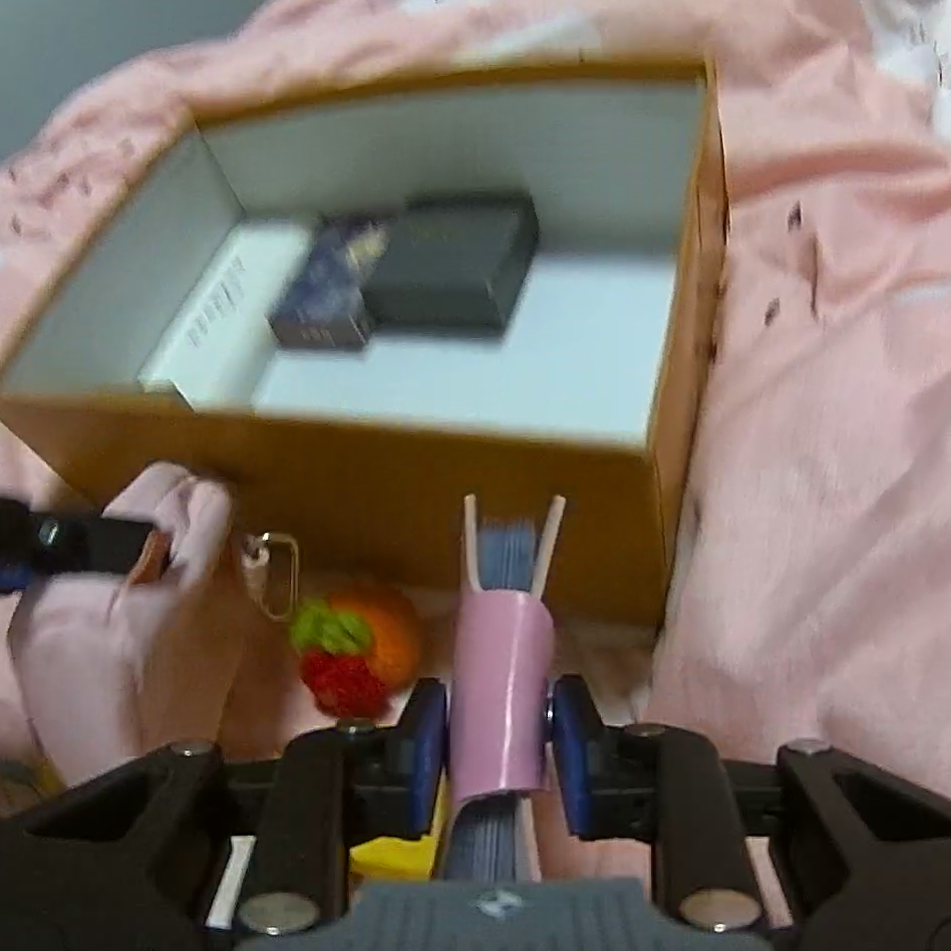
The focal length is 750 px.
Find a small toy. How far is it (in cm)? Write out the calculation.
Location: (355, 640)
Edges: (300, 668), (421, 636)
Apparent span = √((421 - 300)² + (668 - 636)²) = 125 px
Actual span ≈ 4.9 cm
Distance from the camera = focal length × actual span / apparent span = 750 × 4.9 / 125 = 29.4 cm
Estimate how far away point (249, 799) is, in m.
0.084
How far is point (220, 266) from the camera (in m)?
0.415
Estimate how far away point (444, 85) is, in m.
0.324
